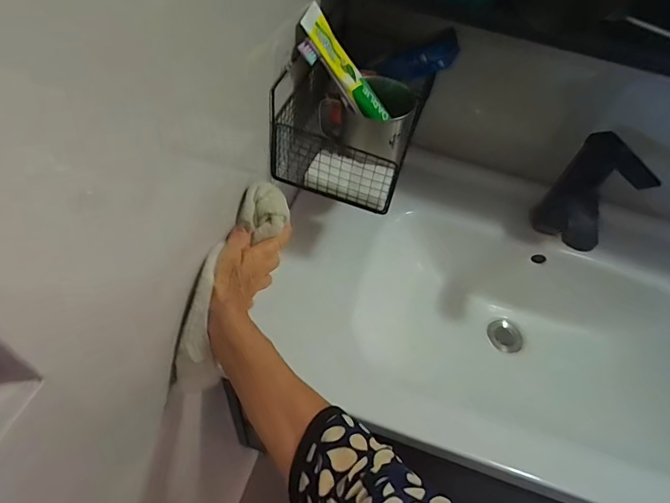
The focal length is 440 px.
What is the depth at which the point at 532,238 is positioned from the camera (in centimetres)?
69.8

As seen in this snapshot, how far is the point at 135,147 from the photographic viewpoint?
0.657 metres

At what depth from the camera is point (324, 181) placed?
530mm

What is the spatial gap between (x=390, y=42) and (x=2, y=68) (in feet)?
1.663

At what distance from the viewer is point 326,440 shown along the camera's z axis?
341mm

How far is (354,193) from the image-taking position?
0.529 meters

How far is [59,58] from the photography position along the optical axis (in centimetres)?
59.4

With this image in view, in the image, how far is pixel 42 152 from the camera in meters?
0.620

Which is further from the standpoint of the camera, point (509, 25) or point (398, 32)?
point (509, 25)

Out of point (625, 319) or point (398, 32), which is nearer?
point (398, 32)

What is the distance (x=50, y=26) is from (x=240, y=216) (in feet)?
1.271

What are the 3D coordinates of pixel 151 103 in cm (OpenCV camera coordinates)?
(-26.4, -21.3, 63.2)

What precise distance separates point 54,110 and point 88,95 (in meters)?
0.049

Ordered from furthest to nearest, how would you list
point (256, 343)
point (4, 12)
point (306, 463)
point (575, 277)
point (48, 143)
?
point (575, 277) → point (48, 143) → point (4, 12) → point (256, 343) → point (306, 463)

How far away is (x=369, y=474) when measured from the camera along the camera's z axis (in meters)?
0.320

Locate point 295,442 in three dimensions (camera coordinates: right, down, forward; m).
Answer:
(-0.032, 0.154, 0.352)

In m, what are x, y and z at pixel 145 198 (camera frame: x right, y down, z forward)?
(-0.296, -0.083, 0.685)

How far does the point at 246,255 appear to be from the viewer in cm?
44.8

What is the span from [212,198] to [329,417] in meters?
0.260

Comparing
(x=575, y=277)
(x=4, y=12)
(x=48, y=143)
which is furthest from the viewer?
(x=575, y=277)

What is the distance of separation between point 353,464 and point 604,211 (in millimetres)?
606

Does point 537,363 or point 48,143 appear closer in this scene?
point 48,143

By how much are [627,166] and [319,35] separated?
43.6cm
